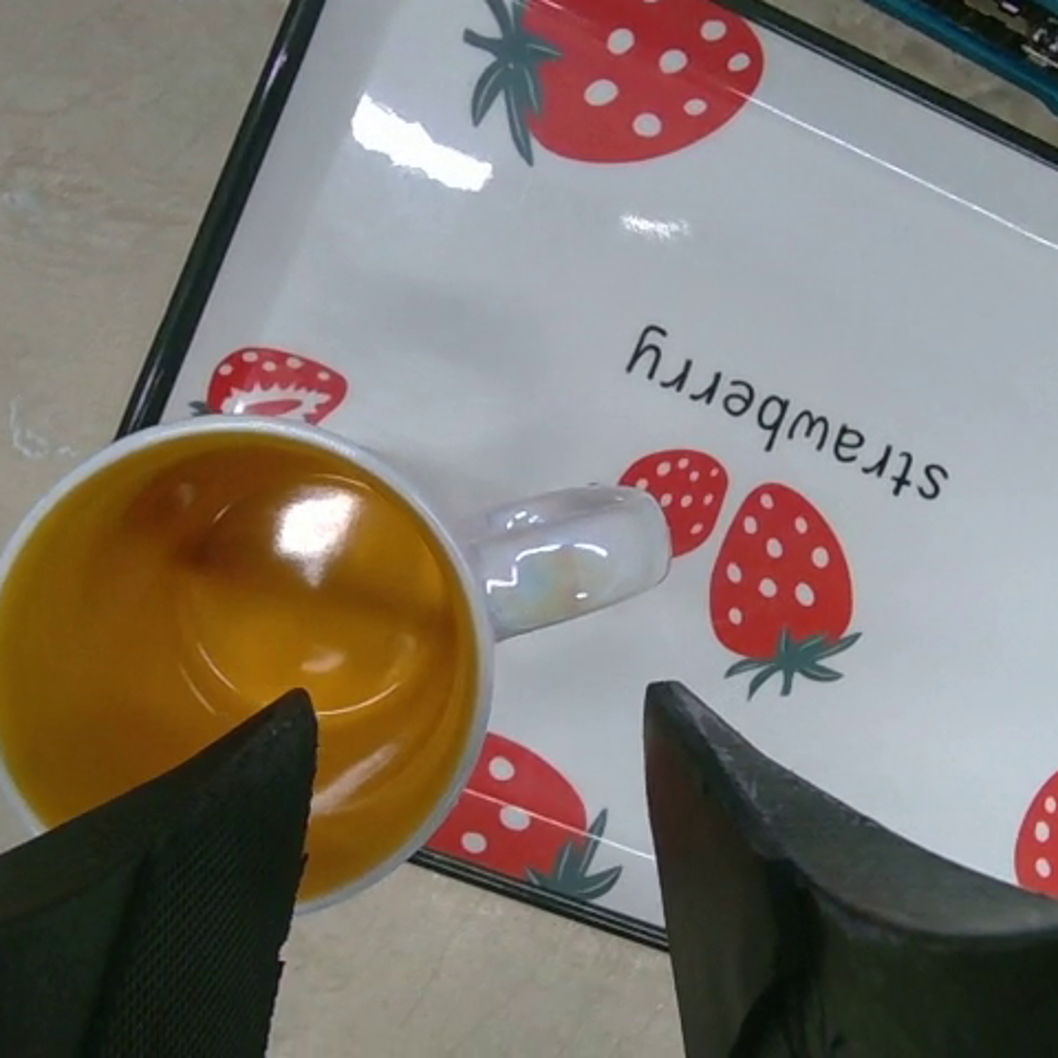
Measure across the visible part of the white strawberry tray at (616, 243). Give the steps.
Physical size ≈ 26.8 cm
Edges: (559, 907), (892, 75)
Size in pixels = sqrt((892 - 559)^2 + (907 - 75)^2) = 896 px
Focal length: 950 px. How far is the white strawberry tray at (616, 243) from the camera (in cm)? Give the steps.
Distance = focal length * physical size / size in pixels = 950 * 26.8 / 896 = 28.4 cm
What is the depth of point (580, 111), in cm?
27.7
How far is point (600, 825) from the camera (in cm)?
29.1
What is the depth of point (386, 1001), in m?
0.291
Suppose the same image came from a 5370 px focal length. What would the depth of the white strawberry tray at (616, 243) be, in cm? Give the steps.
Distance = focal length * physical size / size in pixels = 5370 * 26.8 / 896 = 160.6 cm
